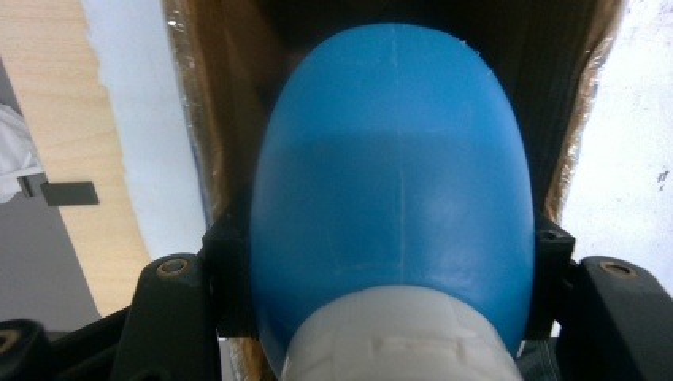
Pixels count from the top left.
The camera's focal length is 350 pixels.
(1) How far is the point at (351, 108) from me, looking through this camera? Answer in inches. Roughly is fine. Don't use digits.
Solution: Three inches
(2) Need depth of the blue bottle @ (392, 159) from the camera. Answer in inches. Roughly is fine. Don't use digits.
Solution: Three inches
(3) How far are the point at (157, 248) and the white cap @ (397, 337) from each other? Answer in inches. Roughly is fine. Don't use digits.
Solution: Twelve inches
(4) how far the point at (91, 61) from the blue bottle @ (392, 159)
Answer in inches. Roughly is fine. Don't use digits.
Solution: Eleven inches
